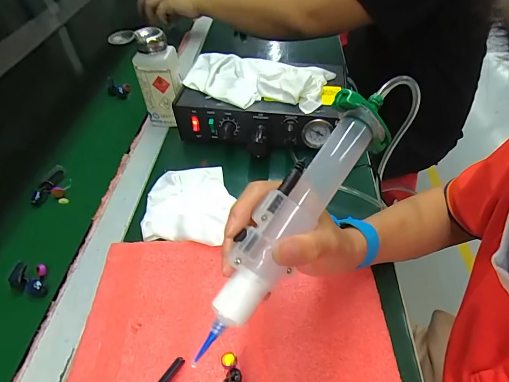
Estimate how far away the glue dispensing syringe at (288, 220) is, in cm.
21.6
